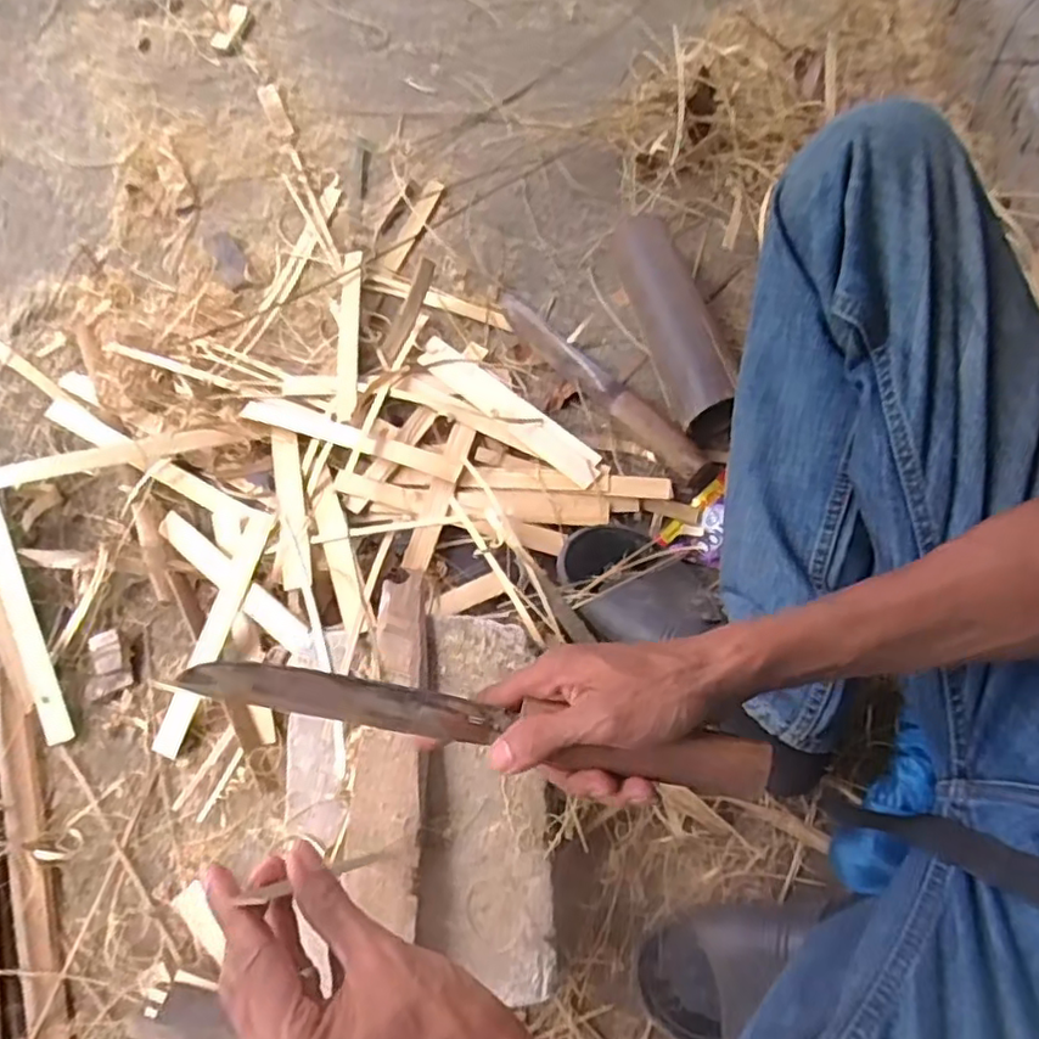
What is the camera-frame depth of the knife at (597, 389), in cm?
76.8
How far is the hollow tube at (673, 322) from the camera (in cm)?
77.1
